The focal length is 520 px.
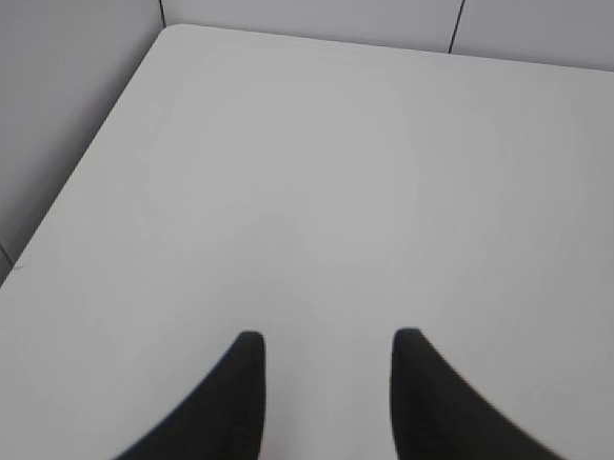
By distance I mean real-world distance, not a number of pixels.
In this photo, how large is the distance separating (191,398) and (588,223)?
50.5 cm

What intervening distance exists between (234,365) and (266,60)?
628mm

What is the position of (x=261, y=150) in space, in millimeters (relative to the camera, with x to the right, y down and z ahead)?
(-49, -86, 556)

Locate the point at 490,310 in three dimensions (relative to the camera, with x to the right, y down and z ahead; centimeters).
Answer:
(15.2, 6.6, 43.1)

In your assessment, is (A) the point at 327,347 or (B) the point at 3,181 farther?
(B) the point at 3,181

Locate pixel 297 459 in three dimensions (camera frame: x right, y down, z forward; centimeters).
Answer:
(-0.6, 15.2, 35.0)

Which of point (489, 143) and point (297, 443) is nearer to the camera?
point (297, 443)

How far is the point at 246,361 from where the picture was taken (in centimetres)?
10.1

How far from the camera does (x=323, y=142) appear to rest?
1.868 feet

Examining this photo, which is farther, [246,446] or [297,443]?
[297,443]

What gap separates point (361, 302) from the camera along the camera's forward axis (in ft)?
1.417

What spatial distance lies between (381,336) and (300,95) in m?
0.335

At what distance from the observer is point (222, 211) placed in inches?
19.51

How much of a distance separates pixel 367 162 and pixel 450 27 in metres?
0.264

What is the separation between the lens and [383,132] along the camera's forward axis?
23.00 inches

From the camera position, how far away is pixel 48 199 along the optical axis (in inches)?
20.77

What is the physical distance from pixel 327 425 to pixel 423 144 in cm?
33.2

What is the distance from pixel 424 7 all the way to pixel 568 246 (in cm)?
36.5

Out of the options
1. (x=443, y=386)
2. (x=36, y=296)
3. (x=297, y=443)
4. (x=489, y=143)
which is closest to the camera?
(x=443, y=386)

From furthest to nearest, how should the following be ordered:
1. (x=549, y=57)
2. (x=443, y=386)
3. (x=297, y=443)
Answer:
(x=549, y=57) > (x=297, y=443) > (x=443, y=386)

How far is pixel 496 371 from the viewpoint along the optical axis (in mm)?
395

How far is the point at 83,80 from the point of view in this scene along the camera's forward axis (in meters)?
0.559

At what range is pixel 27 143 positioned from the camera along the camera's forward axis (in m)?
0.485
